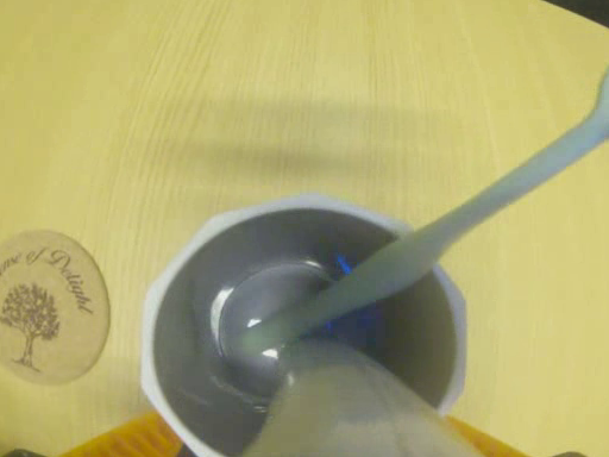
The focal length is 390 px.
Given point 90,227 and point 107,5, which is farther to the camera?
point 107,5

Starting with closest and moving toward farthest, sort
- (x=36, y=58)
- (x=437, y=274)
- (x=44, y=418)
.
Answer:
(x=437, y=274) < (x=44, y=418) < (x=36, y=58)

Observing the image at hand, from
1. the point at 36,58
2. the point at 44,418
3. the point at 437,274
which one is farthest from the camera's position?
the point at 36,58

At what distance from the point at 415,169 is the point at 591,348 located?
0.563 ft

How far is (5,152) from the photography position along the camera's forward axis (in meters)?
0.181

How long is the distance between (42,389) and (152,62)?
22.6 cm

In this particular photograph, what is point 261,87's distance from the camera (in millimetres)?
206

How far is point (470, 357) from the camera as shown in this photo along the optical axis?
176 mm

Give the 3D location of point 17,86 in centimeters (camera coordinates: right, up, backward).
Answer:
(-19.9, 11.1, -19.3)

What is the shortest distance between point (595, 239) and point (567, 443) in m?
0.152

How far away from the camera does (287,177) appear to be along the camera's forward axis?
19.3 centimetres

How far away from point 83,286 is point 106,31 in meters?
0.197

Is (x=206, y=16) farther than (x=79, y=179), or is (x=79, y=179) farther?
(x=206, y=16)

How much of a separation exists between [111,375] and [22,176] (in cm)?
13.7

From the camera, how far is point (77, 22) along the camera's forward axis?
0.211 m

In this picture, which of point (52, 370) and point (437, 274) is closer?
point (437, 274)

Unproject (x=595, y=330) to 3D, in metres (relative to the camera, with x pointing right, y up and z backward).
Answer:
(0.183, -0.073, -0.182)

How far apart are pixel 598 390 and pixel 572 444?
43 millimetres

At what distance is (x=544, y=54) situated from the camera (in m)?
0.239

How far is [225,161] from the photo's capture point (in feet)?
0.631

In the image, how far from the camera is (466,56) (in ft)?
0.748

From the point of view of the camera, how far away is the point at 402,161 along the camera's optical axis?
201 millimetres

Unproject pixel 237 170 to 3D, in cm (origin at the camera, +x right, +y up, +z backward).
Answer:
(-3.4, 3.3, -19.2)
